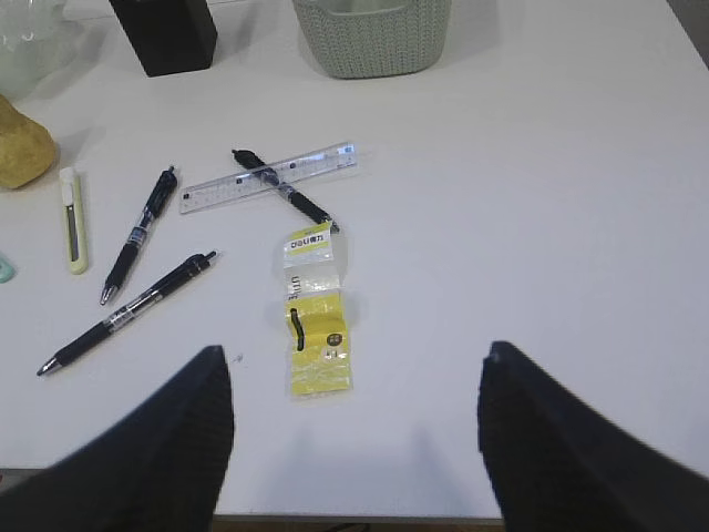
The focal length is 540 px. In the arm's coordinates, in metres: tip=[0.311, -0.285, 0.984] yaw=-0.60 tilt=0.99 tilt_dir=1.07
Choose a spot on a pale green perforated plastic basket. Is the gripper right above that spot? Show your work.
Pale green perforated plastic basket: pixel (358, 38)
Where the gripper would land: (406, 497)
Offset right in the image ≈ -0.015 m
Offset up in the image ≈ 0.389 m
Image right, in the arm's axes = (cos(yaw), sin(yaw)) = (cos(-0.60), sin(-0.60)) = (0.825, -0.565)
Image up, in the arm's axes = (-sin(yaw), cos(yaw)) = (0.565, 0.825)
Move = offset right × image right + offset up × image up = -0.015 × (0.825, -0.565) + 0.389 × (0.565, 0.825) = (0.207, 0.329) m
Target = tip + move = (0.311, -0.285) + (0.207, 0.329) = (0.518, 0.044) m
Distance to move = √(0.207² + 0.329²) = 0.389 m
Lined up (within 0.02 m)? 0.389 ≥ 0.02, so no
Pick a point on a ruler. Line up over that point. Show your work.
Ruler: pixel (227, 188)
Where the gripper would land: (406, 497)
Offset right in the image ≈ -0.140 m
Offset up in the image ≈ 0.257 m
Image right, in the arm's axes = (cos(yaw), sin(yaw)) = (cos(-0.60), sin(-0.60)) = (0.825, -0.565)
Image up, in the arm's axes = (-sin(yaw), cos(yaw)) = (0.565, 0.825)
Move = offset right × image right + offset up × image up = -0.140 × (0.825, -0.565) + 0.257 × (0.565, 0.825) = (0.030, 0.291) m
Target = tip + move = (0.311, -0.285) + (0.030, 0.291) = (0.341, 0.006) m
Distance to move = √(0.030² + 0.291²) = 0.293 m
Lined up already (within 0.02 m)? 0.293 ≥ 0.02, so no
